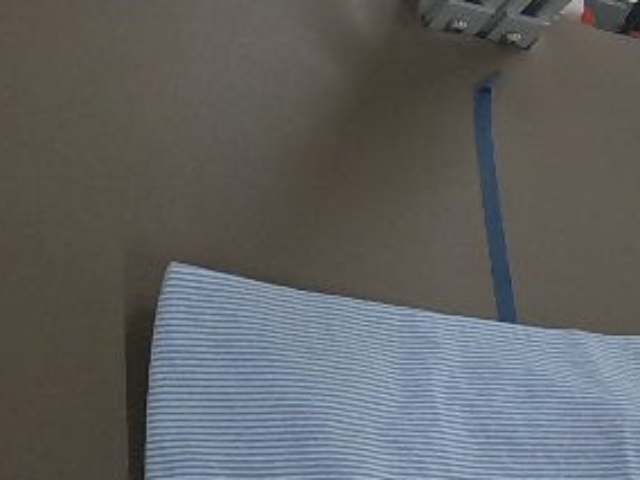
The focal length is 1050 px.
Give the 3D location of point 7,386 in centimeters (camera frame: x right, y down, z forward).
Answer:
(-11.4, 5.4, 37.5)

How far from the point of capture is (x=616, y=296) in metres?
0.522

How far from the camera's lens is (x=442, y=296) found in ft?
1.566

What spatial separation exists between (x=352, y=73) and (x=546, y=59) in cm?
12.2

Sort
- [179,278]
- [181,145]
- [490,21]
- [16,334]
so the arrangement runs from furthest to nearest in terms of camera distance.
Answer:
[490,21] > [181,145] > [179,278] > [16,334]

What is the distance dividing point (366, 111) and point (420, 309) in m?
0.101

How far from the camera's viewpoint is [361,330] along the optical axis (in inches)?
17.73

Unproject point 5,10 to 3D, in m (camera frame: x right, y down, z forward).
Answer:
(-0.135, -0.099, 0.441)

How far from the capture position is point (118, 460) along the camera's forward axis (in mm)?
383

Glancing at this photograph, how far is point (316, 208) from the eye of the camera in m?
0.468

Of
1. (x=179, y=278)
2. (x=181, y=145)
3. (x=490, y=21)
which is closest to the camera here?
(x=179, y=278)

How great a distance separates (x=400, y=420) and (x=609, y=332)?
0.128m

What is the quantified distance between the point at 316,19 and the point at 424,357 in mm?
174

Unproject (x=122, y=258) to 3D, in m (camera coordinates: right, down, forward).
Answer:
(-0.079, 0.007, 0.417)

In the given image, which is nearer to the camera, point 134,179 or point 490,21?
point 134,179

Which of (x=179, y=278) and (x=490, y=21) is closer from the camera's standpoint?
(x=179, y=278)

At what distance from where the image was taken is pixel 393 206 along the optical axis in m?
0.487

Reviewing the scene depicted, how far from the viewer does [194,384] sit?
0.407 m

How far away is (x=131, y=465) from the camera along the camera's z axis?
15.15 inches

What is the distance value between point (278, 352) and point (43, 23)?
17.4 centimetres

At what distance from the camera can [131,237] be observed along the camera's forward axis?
1.387ft

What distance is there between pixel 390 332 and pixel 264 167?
9.1cm
